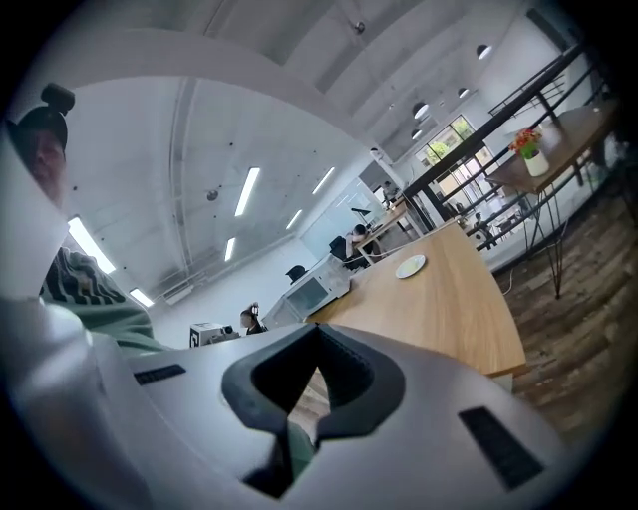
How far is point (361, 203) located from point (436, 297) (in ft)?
18.457

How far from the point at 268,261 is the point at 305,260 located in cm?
173.9

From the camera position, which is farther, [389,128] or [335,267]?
[389,128]

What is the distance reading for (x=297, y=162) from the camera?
168.44 inches

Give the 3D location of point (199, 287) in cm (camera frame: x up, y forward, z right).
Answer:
(-115.6, 429.8, -411.2)

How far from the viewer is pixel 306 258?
23.497ft

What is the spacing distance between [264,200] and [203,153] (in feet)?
9.537

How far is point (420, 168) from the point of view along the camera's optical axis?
5.497 m

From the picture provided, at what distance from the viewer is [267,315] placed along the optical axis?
860 millimetres

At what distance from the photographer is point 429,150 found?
5041 millimetres

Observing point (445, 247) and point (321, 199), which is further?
point (321, 199)

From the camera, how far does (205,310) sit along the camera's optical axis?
409.9 cm

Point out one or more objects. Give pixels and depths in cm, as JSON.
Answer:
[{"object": "plate", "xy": [410, 266], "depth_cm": 63.0}]

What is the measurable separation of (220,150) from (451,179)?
7.910 m

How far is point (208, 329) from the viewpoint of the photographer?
25.6 centimetres

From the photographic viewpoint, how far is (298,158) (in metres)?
4.143

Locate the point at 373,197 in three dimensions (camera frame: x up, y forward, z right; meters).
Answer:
(2.053, 5.211, 1.935)

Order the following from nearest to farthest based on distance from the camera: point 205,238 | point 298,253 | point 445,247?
point 445,247 < point 205,238 < point 298,253
